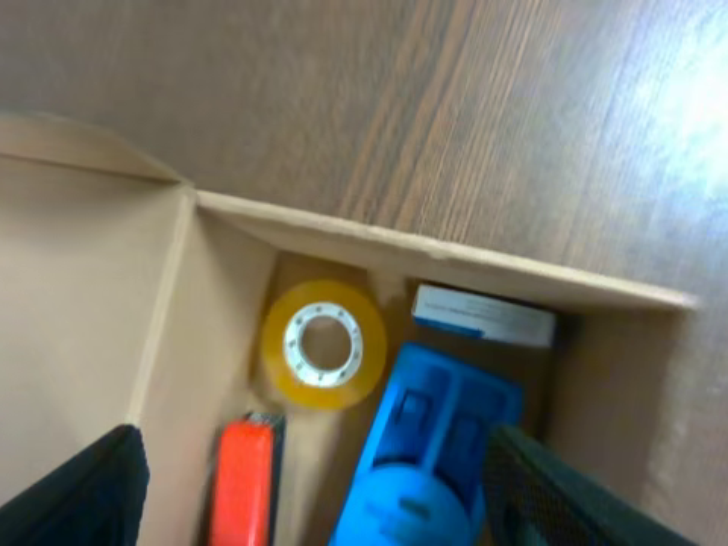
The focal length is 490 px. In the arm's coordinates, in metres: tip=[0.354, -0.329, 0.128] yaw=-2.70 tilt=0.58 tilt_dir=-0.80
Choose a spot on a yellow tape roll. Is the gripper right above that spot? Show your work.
Yellow tape roll: pixel (316, 387)
Where the gripper would land: (373, 378)
Gap right in the picture ≈ -0.024 m
Gap up in the picture ≈ -0.005 m
Picture right, in the arm's axes = (cos(yaw), sin(yaw)) = (cos(-2.70), sin(-2.70)) = (-0.904, -0.427)
Picture up, in the arm's axes = (-sin(yaw), cos(yaw)) = (0.427, -0.904)
Move = gap right × picture right + gap up × picture up = -0.024 × (-0.904, -0.427) + (-0.005) × (0.427, -0.904) = (0.020, 0.015) m
Goal = tip + move = (0.354, -0.329) + (0.020, 0.015) = (0.374, -0.314) m
Distance to move = √(0.020² + 0.015²) = 0.025 m
Lined up (within 0.02 m)? 0.025 ≥ 0.02, so no
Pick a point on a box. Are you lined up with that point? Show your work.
Box: pixel (56, 282)
Where the gripper would land: (373, 378)
Gap right in the picture ≈ -0.096 m
Gap up in the picture ≈ 0.035 m
Picture right, in the arm's axes = (cos(yaw), sin(yaw)) = (cos(-2.70), sin(-2.70)) = (-0.904, -0.427)
Picture up, in the arm's axes = (-sin(yaw), cos(yaw)) = (0.427, -0.904)
Move = gap right × picture right + gap up × picture up = -0.096 × (-0.904, -0.427) + 0.035 × (0.427, -0.904) = (0.102, 0.009) m
Goal = tip + move = (0.354, -0.329) + (0.102, 0.009) = (0.456, -0.320) m
Distance to move = √(0.102² + 0.009²) = 0.102 m
Lined up (within 0.02 m)? 0.102 ≥ 0.02, so no
